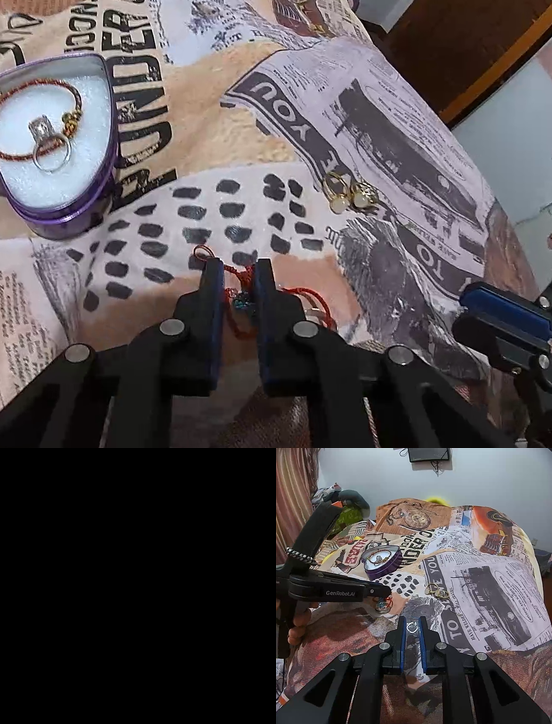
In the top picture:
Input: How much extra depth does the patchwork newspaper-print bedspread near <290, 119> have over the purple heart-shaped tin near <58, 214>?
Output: 6.3 centimeters.
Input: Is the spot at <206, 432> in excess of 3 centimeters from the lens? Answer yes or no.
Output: Yes.
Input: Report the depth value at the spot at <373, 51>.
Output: 32.7 centimeters.
